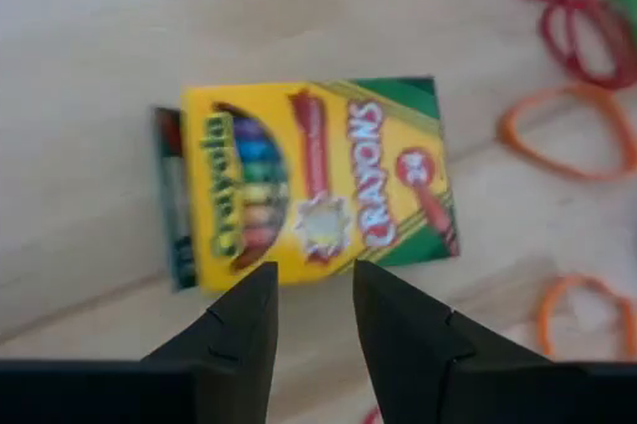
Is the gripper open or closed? It is open.
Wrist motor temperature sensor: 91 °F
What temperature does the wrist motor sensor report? 91 °F
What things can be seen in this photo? A box of Crayola crayons, some orange and red bands, and the black gripper fingers are in view on a light wooden surface.
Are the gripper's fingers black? Yes, the gripper's fingers are black.
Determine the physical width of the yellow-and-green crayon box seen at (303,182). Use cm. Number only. 9.6
